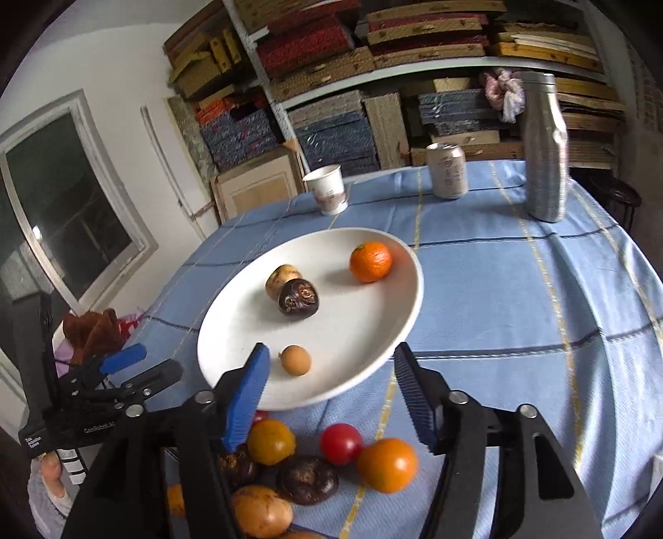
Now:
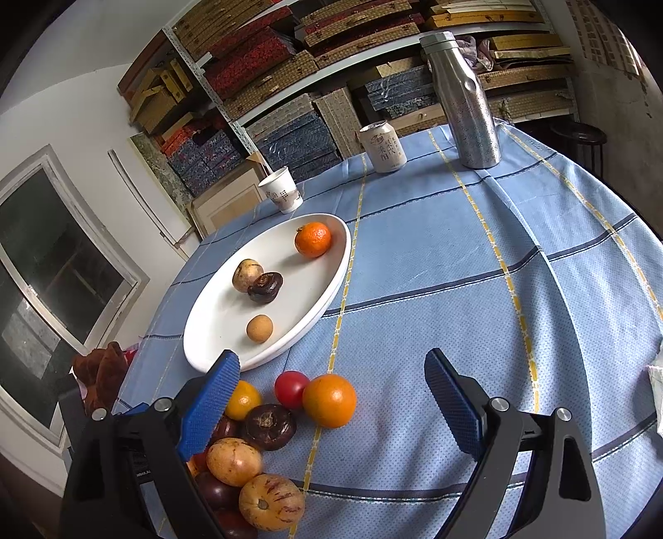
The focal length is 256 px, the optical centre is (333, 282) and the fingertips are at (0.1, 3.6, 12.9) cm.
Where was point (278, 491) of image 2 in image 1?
out of view
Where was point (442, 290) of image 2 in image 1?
[508, 355]
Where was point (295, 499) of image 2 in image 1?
out of view
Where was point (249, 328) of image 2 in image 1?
[284, 356]
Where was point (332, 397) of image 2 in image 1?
[394, 464]
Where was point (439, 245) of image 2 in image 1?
[506, 302]
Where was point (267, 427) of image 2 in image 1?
[307, 484]
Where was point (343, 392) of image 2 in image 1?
[408, 461]
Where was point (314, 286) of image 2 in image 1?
[366, 317]
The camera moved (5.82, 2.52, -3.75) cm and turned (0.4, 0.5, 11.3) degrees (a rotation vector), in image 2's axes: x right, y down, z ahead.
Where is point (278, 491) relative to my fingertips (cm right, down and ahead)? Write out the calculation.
Match in image 1: out of view, so can't triangulate
Depth ≈ 11.8 cm
Right of the camera ≈ -3.4 cm
Down from the camera ≈ 13.1 cm
Offset = (right, down, depth) − fingertips = (-3.4, 13.1, 11.8) − (0.1, 3.6, 12.9) = (-3.5, 9.5, -1.1) cm
Between the fingers? no
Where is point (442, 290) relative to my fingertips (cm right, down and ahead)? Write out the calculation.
Match in image 1: (508, 355)
Lens distortion: too large to triangulate
Depth ≈ 20.6 cm
Right of the camera ≈ 9.4 cm
Down from the camera ≈ 0.6 cm
Offset = (right, down, depth) − fingertips = (9.4, 0.6, 20.6) − (0.1, 3.6, 12.9) = (9.3, -3.0, 7.7) cm
Between the fingers? no
